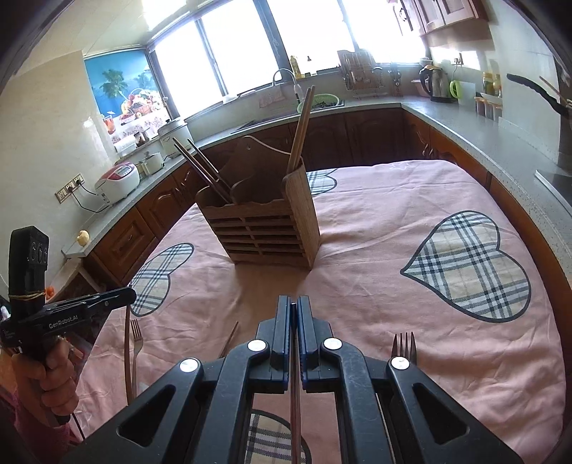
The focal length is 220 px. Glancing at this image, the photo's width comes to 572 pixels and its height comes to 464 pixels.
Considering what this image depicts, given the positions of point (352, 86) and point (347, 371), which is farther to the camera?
point (352, 86)

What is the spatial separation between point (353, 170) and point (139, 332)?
550 mm

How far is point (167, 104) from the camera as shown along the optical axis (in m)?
1.642

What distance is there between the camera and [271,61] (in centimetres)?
134.4

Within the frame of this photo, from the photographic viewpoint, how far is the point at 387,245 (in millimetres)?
281

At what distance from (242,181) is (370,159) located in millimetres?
1184

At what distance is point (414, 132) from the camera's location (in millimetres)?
827

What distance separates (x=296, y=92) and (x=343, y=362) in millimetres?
1773

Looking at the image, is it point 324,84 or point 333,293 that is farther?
point 324,84

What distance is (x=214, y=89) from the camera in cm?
156.5

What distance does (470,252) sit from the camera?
0.215 metres

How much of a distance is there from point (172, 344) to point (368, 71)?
1965 millimetres

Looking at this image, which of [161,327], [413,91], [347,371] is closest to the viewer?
[347,371]

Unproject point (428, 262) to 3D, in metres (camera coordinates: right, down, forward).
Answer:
(0.176, 0.023, 0.238)

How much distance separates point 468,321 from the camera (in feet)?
0.529

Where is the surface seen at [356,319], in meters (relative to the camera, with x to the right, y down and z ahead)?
(0.071, 0.081, 0.217)

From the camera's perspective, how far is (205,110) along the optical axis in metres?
1.654

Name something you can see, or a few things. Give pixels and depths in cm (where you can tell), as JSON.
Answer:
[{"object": "thin metal handle", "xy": [295, 400]}, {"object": "holder", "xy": [265, 228], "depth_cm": 27.3}]
